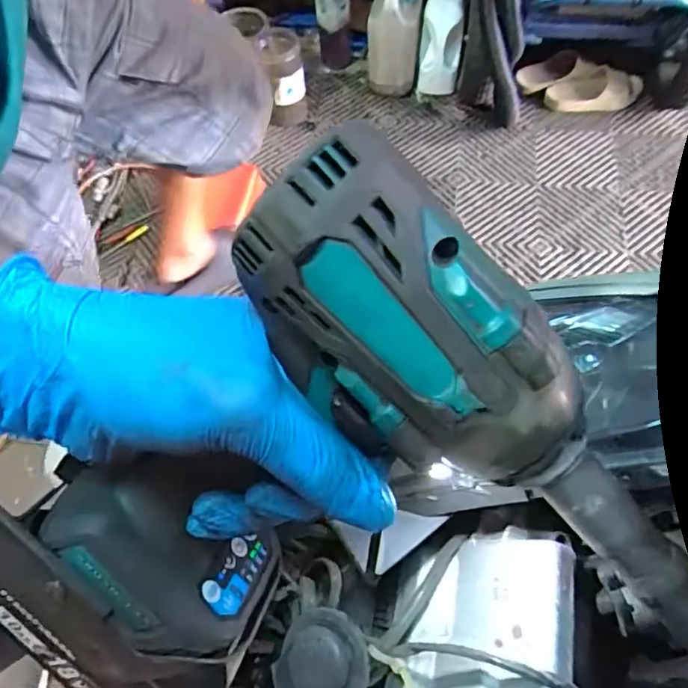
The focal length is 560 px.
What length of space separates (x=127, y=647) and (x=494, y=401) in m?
0.166

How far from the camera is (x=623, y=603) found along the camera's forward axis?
239 mm

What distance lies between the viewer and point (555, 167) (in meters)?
1.459

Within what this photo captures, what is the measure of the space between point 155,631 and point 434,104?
1618 millimetres

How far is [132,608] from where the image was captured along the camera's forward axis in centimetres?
20.7

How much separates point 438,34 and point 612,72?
0.477 meters

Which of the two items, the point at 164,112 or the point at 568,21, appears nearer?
the point at 164,112

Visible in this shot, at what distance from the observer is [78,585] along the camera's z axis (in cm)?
20.5

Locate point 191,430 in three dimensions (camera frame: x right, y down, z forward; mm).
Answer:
(-45, 25, 164)

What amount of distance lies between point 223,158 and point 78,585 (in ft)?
2.247

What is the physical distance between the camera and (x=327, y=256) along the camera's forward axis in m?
0.148

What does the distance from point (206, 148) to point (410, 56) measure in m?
0.947

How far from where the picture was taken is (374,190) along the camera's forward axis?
0.145 meters

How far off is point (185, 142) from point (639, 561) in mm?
743

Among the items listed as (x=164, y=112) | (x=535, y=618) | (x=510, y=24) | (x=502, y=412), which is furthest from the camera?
(x=510, y=24)

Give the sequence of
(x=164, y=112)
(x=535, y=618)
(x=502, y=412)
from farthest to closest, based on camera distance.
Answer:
(x=164, y=112)
(x=535, y=618)
(x=502, y=412)

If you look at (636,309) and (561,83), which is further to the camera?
(561,83)

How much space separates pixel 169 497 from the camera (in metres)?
0.220

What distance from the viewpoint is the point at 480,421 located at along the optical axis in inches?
6.12

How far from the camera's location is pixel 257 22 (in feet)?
4.918

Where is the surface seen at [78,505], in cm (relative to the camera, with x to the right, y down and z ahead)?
(-10.1, 6.1, 21.3)

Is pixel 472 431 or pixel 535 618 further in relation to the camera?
pixel 535 618

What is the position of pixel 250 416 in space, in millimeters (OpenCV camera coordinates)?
(-27, 21, 162)
